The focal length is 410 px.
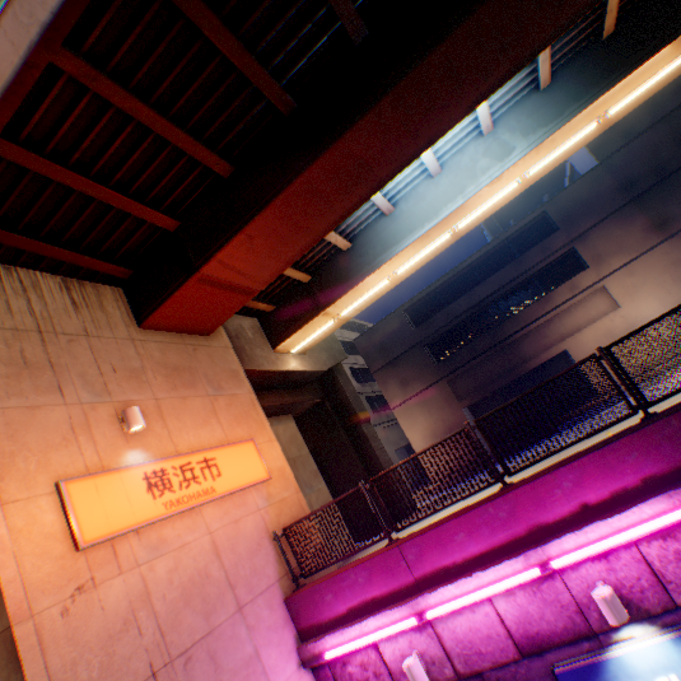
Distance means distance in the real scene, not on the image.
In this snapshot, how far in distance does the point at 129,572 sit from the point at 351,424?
487 inches

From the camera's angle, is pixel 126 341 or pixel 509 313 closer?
pixel 126 341

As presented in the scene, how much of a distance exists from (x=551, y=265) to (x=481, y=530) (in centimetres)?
2388

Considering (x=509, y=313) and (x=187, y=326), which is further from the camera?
(x=509, y=313)

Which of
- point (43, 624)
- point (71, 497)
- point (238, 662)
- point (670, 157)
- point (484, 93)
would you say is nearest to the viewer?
point (43, 624)

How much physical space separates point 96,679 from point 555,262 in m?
28.4

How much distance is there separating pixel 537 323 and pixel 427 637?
22211mm

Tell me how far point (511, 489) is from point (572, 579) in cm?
154

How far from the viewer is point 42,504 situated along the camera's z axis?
20.2 feet

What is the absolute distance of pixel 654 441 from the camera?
560 centimetres

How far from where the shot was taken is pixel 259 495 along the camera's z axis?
31.2ft

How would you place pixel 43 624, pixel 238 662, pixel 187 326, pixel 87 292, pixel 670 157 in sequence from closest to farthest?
pixel 43 624 → pixel 238 662 → pixel 87 292 → pixel 187 326 → pixel 670 157

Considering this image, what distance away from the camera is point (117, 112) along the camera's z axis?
7333mm

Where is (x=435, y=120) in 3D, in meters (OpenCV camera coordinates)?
(1.95, -4.43, 8.32)

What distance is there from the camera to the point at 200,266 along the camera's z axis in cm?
902

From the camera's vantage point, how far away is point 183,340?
422 inches

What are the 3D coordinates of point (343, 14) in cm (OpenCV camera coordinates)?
(7, -542, 706)

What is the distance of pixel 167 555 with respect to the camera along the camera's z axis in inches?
278

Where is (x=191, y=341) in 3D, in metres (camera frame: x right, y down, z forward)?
(-3.85, 0.05, 10.91)

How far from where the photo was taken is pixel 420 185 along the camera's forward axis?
12565mm

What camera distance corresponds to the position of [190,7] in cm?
617

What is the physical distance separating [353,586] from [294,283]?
31.9ft

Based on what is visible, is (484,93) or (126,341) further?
(126,341)
